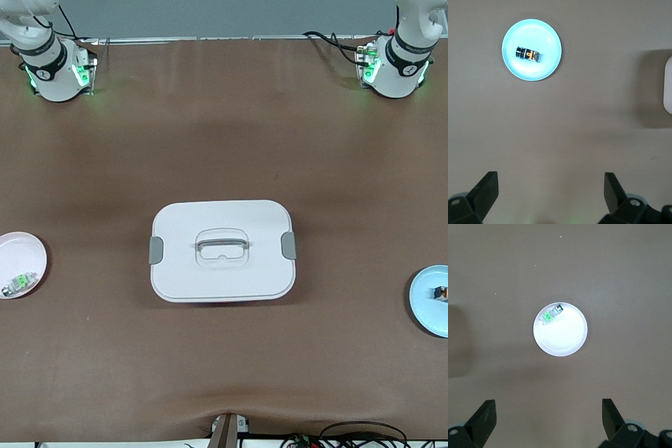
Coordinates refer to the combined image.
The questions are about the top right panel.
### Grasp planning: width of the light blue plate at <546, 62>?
I'd estimate 7.4 in.

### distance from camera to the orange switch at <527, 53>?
Somewhere near 21.4 in.

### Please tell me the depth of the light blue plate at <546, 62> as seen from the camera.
That's 22.8 in.

